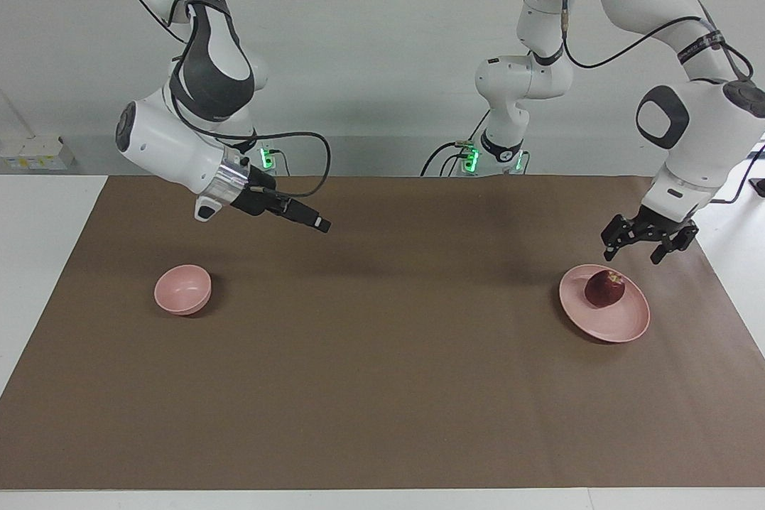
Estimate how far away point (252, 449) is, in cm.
81.0
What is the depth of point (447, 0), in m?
1.479
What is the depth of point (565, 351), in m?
0.929
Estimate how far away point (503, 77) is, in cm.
113.0
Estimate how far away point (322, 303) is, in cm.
99.5
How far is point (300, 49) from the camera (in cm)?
160.5
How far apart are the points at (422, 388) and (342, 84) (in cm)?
128.5
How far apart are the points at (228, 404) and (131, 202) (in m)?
0.642
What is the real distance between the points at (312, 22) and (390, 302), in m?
1.089
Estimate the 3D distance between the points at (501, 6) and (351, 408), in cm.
140.8
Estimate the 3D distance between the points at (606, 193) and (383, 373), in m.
0.816
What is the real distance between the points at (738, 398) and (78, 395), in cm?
132.5
